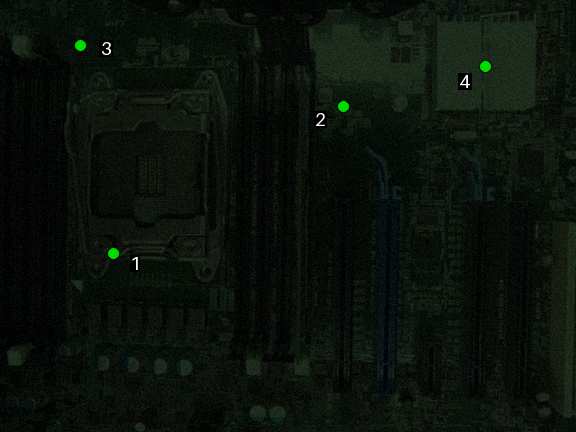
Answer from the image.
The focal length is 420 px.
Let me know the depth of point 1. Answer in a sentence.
I'd say 21.2 cm.
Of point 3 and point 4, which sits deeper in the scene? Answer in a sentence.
Point 3, it's more distant.
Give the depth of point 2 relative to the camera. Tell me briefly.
20.3 cm or so.
